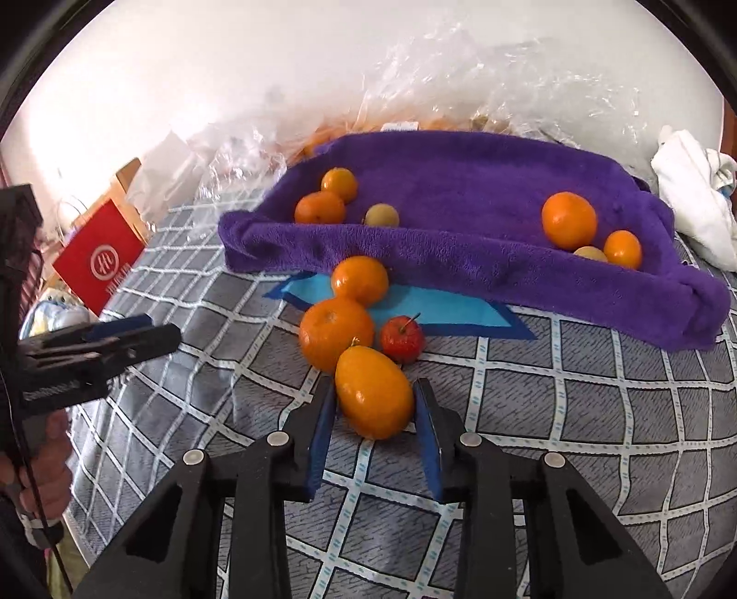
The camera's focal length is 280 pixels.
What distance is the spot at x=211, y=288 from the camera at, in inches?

8.2 inches

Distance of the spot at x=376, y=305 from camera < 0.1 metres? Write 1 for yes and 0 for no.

0

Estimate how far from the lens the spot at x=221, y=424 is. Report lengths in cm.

13.5 centimetres

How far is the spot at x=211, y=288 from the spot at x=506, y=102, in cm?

40.8 centimetres

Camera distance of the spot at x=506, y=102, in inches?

10.5 inches

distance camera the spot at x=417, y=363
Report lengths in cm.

14.3 centimetres

